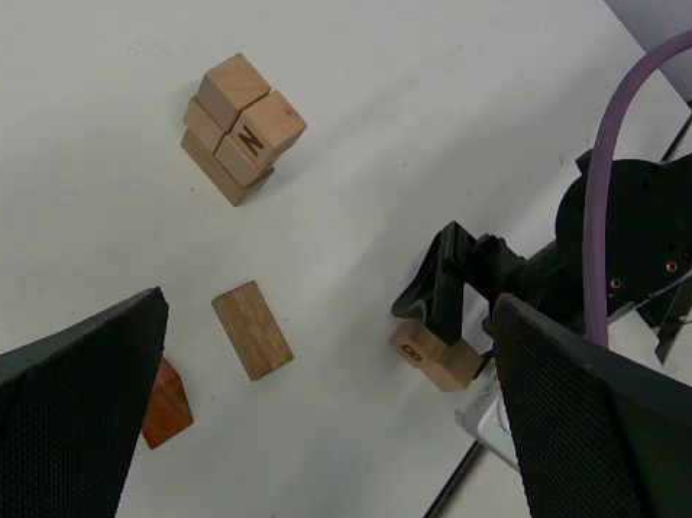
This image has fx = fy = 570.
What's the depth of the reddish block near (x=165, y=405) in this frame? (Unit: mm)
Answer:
333mm
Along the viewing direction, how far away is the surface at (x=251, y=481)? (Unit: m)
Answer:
0.360m
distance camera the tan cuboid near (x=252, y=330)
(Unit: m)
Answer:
0.373m
